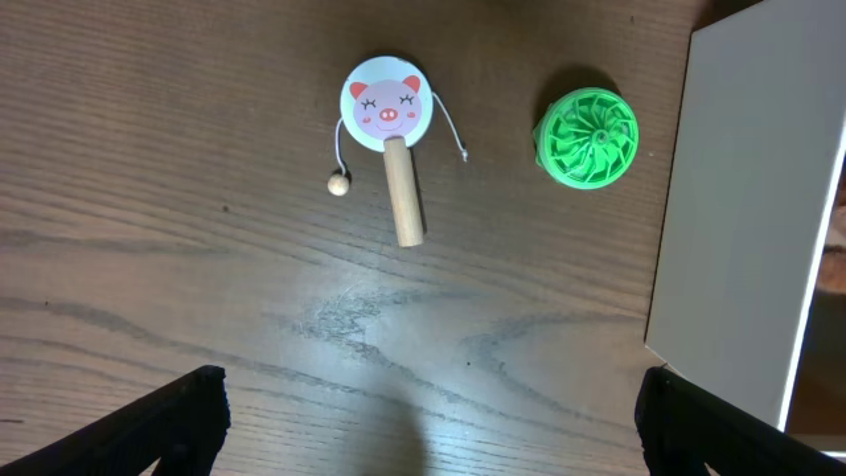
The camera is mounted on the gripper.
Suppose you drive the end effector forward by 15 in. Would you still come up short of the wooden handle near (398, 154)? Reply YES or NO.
NO
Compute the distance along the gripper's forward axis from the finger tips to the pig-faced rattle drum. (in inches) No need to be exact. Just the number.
7
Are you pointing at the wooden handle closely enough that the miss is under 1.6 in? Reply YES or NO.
YES
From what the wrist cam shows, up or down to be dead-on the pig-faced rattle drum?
up
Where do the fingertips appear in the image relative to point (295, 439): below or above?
above
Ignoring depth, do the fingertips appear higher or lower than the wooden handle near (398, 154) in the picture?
lower
